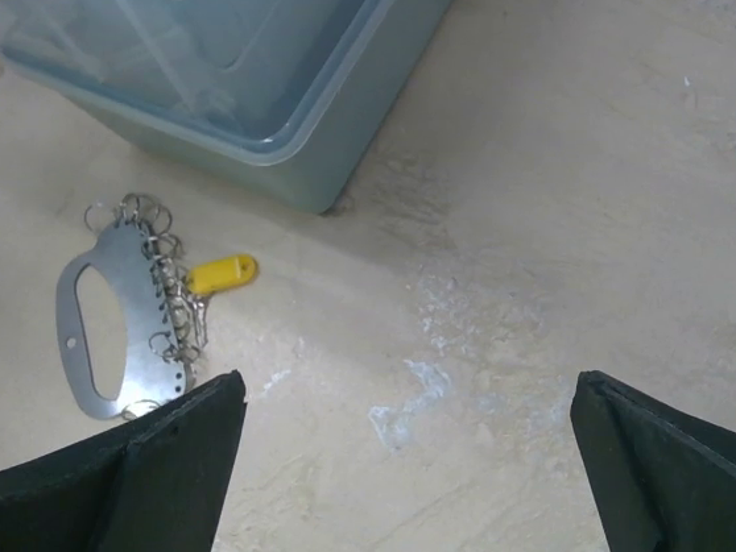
| the yellow tag lateral offset from the gripper axis | left: 12.9 centimetres |
| TCP approach distance the yellow tag | 18.5 centimetres |
